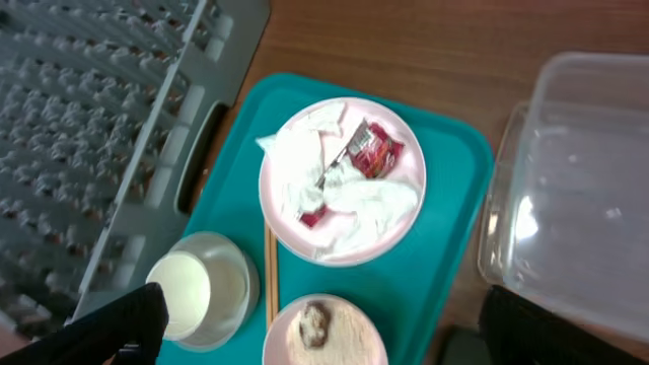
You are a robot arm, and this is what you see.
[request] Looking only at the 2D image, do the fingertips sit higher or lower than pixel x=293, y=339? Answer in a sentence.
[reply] The fingertips are higher in the 2D image.
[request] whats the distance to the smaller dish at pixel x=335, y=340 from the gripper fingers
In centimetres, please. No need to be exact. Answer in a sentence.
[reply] The gap between the jaw tips and the smaller dish at pixel x=335, y=340 is about 26 cm.
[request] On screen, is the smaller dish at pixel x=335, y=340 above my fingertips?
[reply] No.
